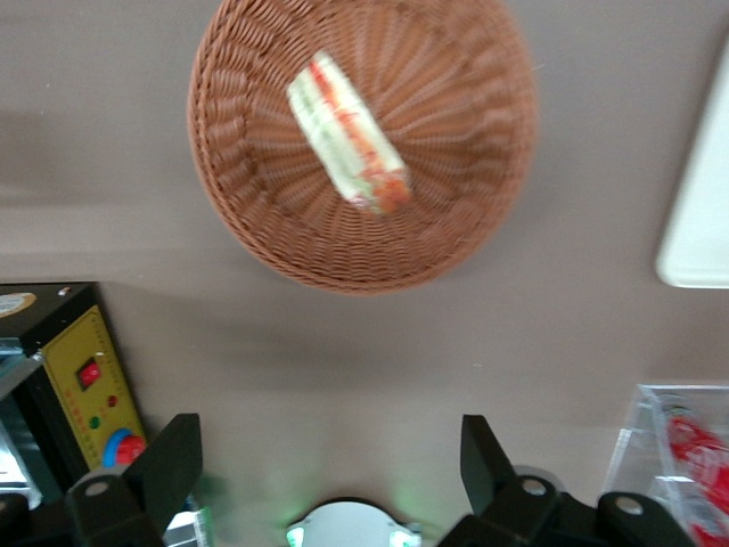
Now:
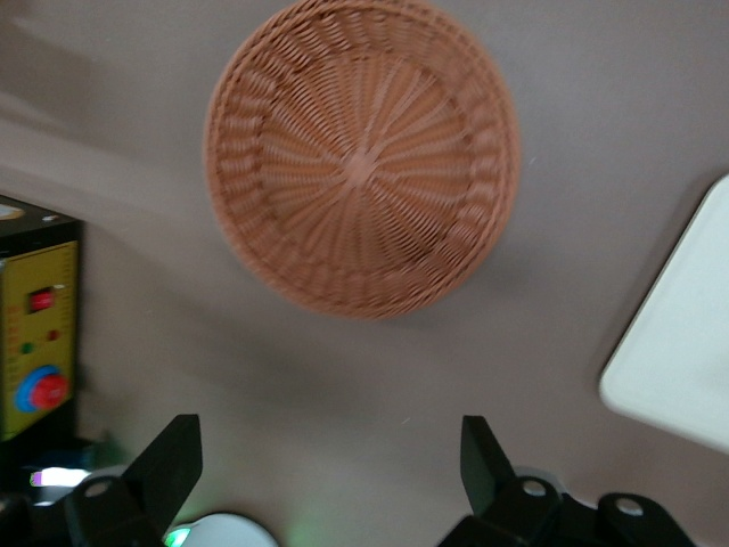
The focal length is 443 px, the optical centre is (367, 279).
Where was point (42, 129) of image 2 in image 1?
[16, 203]
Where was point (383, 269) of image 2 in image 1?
[415, 229]
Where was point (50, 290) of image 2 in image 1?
[93, 360]
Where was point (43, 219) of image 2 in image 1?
[59, 294]
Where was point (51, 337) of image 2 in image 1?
[112, 403]
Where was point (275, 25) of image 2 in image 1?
[228, 10]
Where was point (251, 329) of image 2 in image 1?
[300, 330]
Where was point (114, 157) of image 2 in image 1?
[102, 208]
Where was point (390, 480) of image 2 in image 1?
hidden
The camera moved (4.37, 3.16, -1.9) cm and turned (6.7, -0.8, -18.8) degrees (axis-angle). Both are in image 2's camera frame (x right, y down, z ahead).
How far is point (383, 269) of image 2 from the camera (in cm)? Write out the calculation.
Same point in image 1: (415, 229)
Lens distortion: small
Without the rotation = (415, 229) rotated by (-6.7, 0.8, 18.8) degrees = (426, 299)
Parallax in x = 426 - 383 = 43 px
Pixels from centre = 426 - 367 = 59 px
Depth = (focal length × move right - pixels from centre × move ahead) / parallax = (443 × 4.37 - 59 × (-1.9)) / 43 = (1935.91 - (-112.1)) / 43 = 2048.01 / 43 = 47.6 cm
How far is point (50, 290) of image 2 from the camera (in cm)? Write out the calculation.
Same point in image 1: (93, 360)
Lens distortion: small
Without the rotation = (93, 360) rotated by (-6.7, 0.8, 18.8) degrees = (77, 319)
Parallax in y = 319 - 290 = 29 px
Pixels from centre = 319 - 279 = 40 px
Depth = (focal length × move down - pixels from centre × move ahead) / parallax = (443 × 3.16 - 40 × (-1.9)) / 29 = (1399.88 - (-76)) / 29 = 1475.88 / 29 = 50.9 cm
